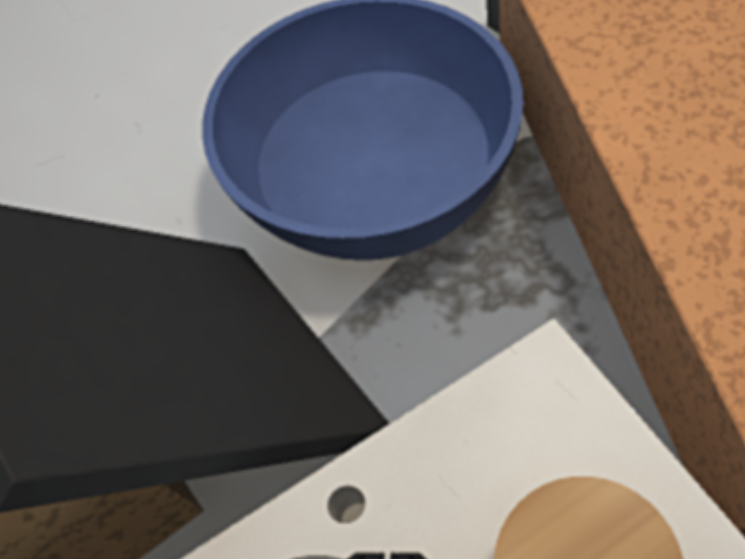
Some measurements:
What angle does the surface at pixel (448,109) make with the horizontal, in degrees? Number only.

0

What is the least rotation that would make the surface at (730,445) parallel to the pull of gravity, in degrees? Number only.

0

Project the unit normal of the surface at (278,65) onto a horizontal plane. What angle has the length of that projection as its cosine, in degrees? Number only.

18

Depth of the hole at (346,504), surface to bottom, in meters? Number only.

0.019

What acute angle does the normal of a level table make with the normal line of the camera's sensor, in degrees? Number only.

33

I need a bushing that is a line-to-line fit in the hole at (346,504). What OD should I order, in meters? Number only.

0.010

